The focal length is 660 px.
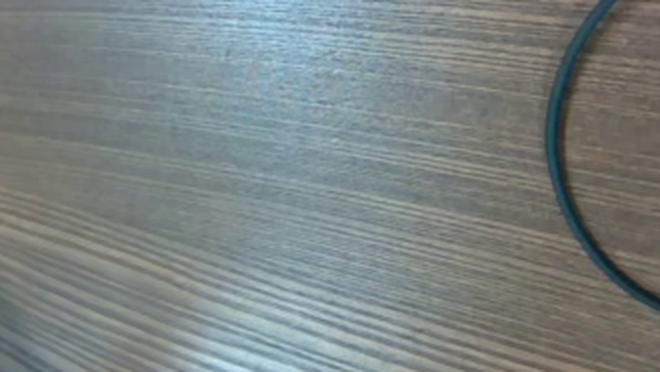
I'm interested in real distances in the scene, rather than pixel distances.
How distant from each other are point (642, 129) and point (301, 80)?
0.430 ft

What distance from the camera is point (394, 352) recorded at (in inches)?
10.95

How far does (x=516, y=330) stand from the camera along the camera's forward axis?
255 millimetres

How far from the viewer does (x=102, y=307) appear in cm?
34.9

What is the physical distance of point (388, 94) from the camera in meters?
0.27

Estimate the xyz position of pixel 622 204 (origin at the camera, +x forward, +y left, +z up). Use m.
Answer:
(0.234, -0.101, -0.007)

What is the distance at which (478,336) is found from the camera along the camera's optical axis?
0.26 metres

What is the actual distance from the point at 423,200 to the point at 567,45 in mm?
76

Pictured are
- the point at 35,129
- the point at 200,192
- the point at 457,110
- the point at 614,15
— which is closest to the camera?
the point at 614,15

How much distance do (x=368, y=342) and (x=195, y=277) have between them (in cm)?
9.3

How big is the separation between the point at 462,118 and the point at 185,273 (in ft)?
0.51

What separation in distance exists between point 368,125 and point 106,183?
0.486 ft

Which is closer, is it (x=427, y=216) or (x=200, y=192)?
(x=427, y=216)

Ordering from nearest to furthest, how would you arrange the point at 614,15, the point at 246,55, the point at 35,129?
the point at 614,15, the point at 246,55, the point at 35,129

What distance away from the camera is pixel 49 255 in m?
0.36

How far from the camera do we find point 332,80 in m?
0.28

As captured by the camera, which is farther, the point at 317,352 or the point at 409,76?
the point at 317,352

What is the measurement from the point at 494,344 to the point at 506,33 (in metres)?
0.12

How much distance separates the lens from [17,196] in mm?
366

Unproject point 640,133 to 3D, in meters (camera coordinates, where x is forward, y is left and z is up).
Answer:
(0.230, -0.105, 0.018)

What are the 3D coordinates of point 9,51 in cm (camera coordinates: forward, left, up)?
(35.4, 17.5, 7.3)

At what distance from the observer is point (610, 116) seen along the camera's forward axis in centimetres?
23.3

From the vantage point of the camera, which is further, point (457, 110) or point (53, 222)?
point (53, 222)
